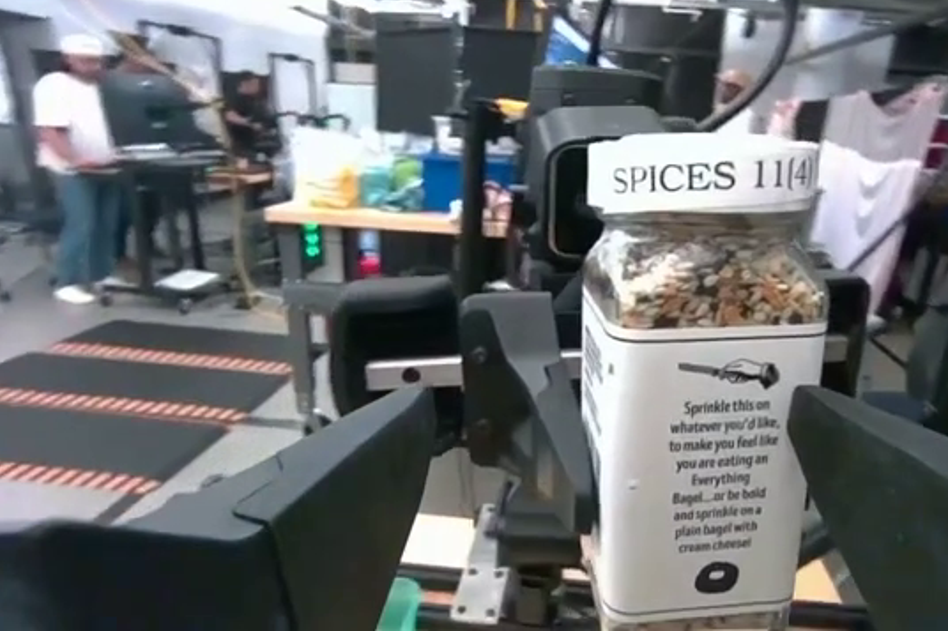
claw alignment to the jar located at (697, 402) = Right: 0.6 in and up: 0.2 in
